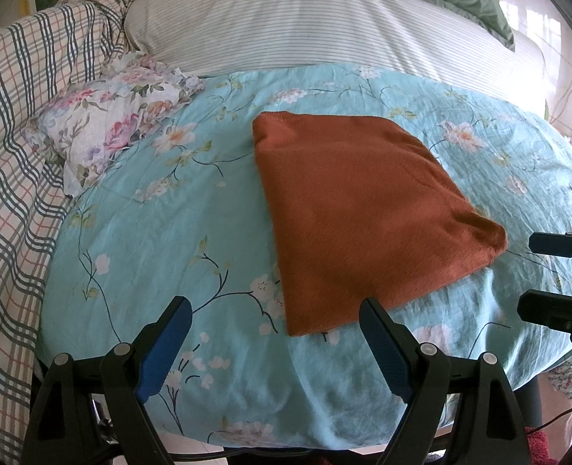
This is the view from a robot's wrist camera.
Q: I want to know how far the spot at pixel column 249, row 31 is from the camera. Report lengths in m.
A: around 0.443 m
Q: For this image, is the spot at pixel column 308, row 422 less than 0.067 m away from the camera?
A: no
